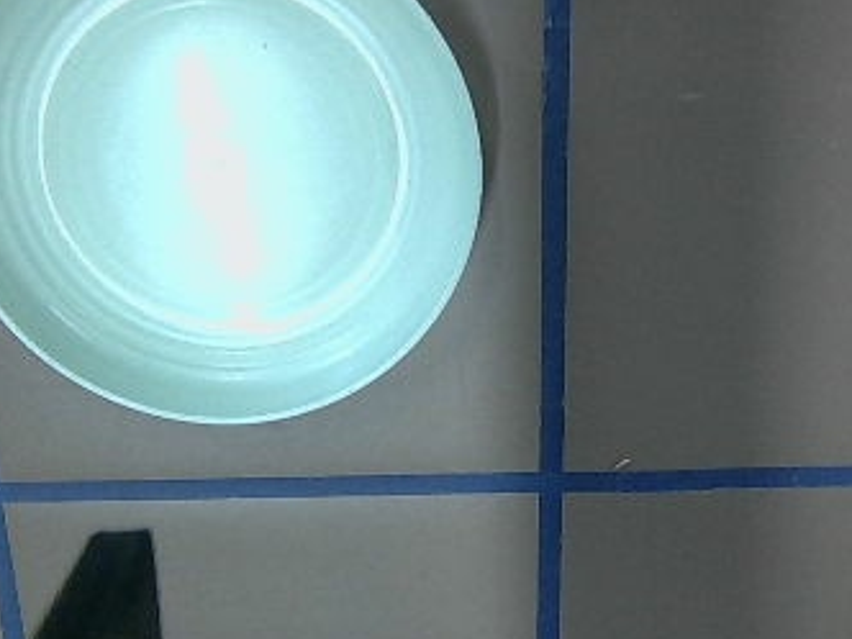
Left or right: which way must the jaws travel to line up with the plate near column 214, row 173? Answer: left
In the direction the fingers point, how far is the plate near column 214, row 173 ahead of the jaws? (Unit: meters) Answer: 0.297
